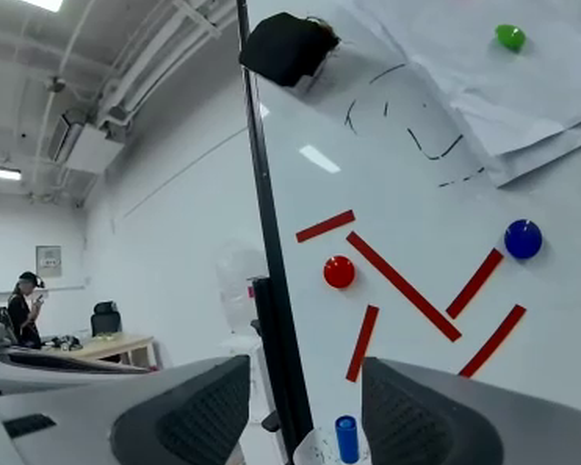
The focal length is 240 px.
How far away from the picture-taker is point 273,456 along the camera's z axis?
3.210 feet

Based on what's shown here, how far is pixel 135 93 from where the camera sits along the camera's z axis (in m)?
1.738

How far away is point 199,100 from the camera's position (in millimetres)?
1895

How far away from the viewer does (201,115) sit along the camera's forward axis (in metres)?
1.859

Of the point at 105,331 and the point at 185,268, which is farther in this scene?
the point at 105,331

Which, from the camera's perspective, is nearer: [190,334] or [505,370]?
[505,370]

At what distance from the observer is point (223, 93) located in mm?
1728

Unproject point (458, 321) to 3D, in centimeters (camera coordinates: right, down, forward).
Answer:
(13.4, 7.1, 15.6)

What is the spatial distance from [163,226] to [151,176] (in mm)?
643

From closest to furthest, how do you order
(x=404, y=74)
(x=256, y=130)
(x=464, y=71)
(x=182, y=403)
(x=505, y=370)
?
(x=182, y=403) → (x=505, y=370) → (x=464, y=71) → (x=404, y=74) → (x=256, y=130)

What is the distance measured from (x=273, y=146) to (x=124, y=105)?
2.493 metres

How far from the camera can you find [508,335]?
13.3 centimetres

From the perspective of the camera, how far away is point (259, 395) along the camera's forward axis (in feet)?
3.348

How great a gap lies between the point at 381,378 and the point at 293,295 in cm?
16.9

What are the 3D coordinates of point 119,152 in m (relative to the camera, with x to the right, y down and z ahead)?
(-2.388, -1.128, 2.848)

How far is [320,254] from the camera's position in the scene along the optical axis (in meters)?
0.227

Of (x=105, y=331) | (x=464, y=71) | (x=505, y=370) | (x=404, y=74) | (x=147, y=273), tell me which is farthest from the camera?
(x=105, y=331)

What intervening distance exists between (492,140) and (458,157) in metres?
0.031

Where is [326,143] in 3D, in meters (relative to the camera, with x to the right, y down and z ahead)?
(0.036, -0.091, 0.230)

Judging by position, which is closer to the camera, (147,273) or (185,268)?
(185,268)

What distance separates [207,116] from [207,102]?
0.150 metres

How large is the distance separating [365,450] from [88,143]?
3387 millimetres

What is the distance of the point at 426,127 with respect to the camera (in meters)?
0.179
